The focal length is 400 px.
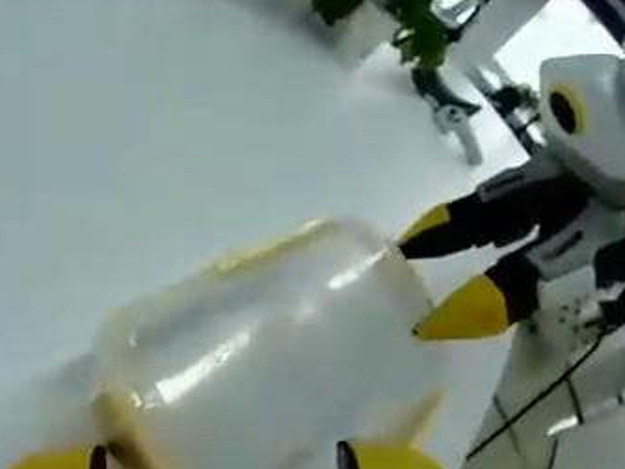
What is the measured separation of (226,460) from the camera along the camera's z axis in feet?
0.58

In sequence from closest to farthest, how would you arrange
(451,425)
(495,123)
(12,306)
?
(12,306) → (451,425) → (495,123)

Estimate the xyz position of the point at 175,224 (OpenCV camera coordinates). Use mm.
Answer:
(-84, -7, 235)

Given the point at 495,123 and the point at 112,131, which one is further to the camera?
the point at 495,123

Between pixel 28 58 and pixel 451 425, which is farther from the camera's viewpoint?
pixel 451 425

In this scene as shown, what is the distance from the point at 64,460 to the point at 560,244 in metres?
0.22

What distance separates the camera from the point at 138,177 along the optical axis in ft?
0.77

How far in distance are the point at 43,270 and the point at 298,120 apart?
297 millimetres

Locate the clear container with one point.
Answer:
(252, 375)

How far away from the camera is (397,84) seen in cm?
72.2

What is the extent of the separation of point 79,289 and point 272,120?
0.25 metres

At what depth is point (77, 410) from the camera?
0.469 feet

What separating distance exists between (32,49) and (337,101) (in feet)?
1.18

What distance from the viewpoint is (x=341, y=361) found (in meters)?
0.26

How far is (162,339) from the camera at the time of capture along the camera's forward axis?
0.19 metres

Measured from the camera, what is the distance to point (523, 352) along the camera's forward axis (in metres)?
2.44

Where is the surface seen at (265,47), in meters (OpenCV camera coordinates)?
(-0.050, -0.238, 0.461)

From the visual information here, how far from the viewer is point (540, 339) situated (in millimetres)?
2775
